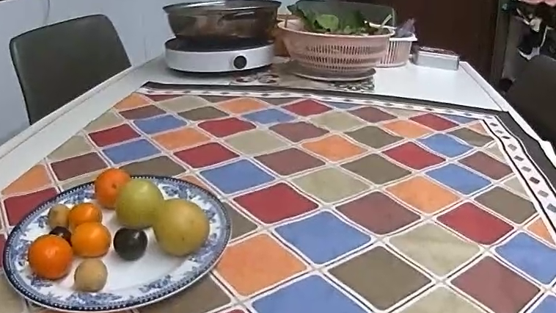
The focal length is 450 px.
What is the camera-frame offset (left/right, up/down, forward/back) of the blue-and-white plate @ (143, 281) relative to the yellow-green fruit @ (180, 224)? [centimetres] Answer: left 2.9 / down 4.6 / back 1.4
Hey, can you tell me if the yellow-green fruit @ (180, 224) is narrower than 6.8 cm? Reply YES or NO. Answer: YES.
